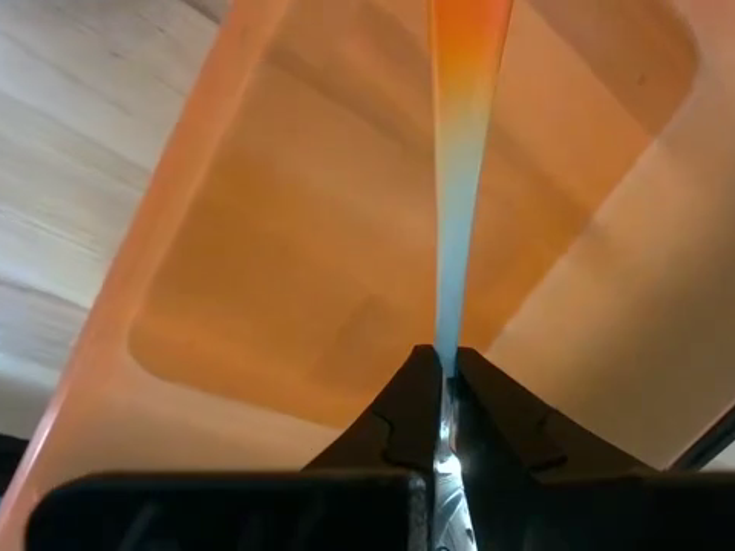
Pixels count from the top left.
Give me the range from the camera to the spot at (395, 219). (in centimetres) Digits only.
14.0
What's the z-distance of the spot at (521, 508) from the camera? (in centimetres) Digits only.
6.1
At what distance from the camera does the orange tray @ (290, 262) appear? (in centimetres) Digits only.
14.1
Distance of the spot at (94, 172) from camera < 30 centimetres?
yes
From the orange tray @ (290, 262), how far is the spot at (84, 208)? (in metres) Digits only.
0.051
